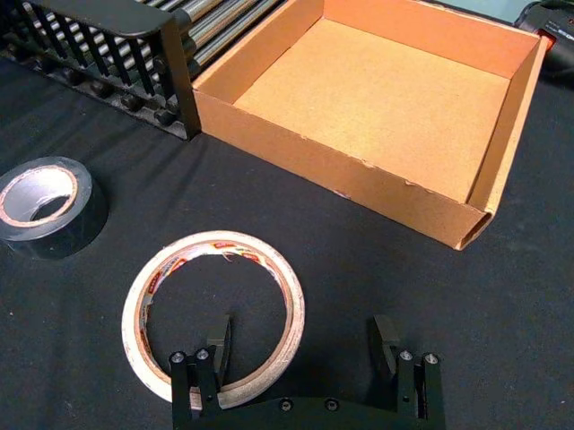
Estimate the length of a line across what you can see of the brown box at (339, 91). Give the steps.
Actual size ≈ 20.0 cm
Endpoints: (225, 55), (515, 148)
Size in pixels = √((515 - 225)² + (148 - 55)²) = 305 px
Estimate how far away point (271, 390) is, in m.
0.169
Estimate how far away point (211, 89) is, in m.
0.246
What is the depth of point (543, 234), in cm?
22.2
